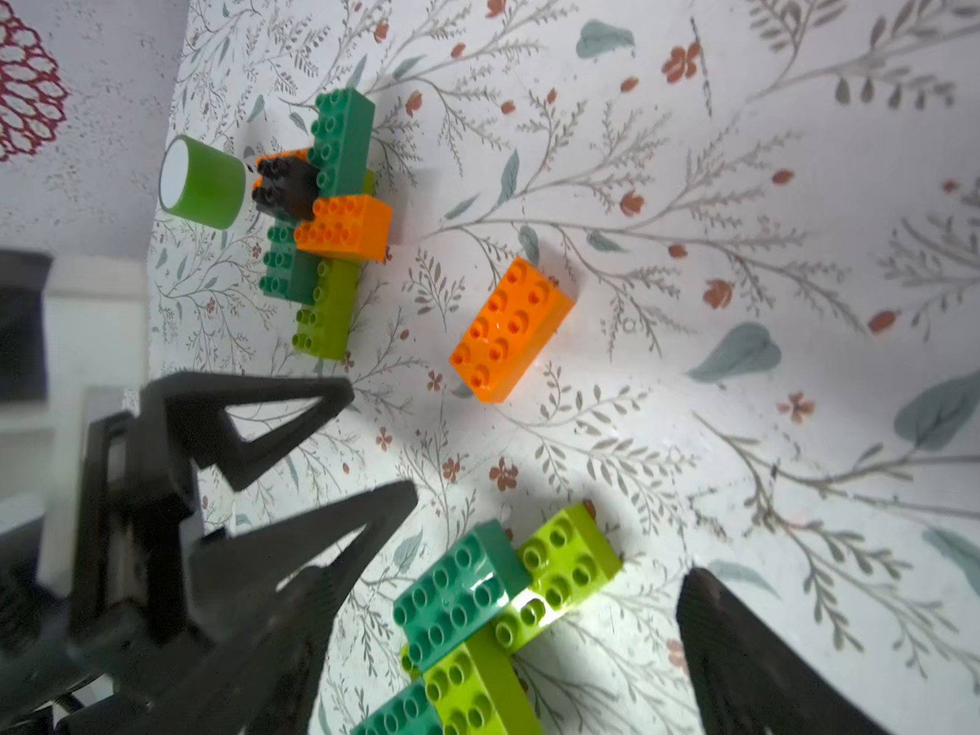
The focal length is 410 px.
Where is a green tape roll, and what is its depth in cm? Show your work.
Location: (203, 181)
Edges: (188, 219), (215, 149)
Span in the image = sqrt((215 - 188)^2 + (219 - 149)^2) = 75 px
Actual span ≈ 6.0 cm
Distance = focal length * actual span / span in the image = 410 * 6.0 / 75 = 32.8 cm
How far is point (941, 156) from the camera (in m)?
0.139
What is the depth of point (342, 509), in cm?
15.1
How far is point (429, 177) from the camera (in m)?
0.266
